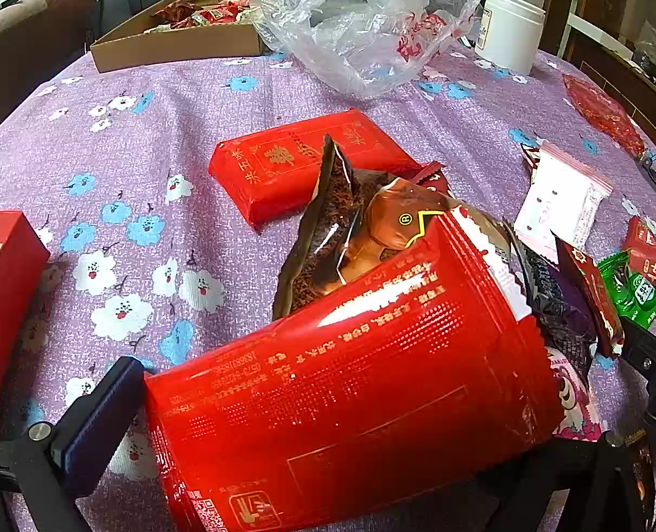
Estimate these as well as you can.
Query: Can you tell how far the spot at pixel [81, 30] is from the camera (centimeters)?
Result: 93.7 cm, roughly.
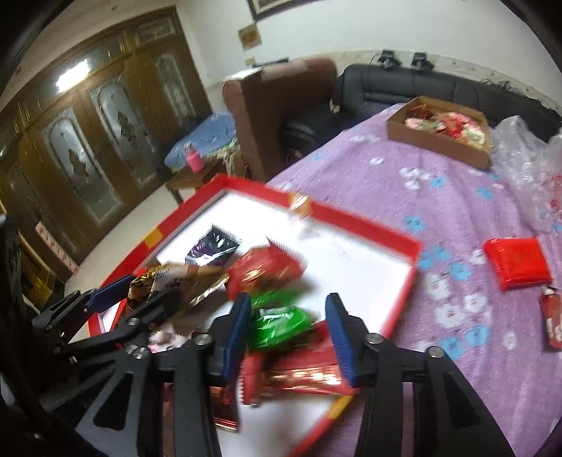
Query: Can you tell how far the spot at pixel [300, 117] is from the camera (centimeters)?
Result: 120.8 cm, roughly.
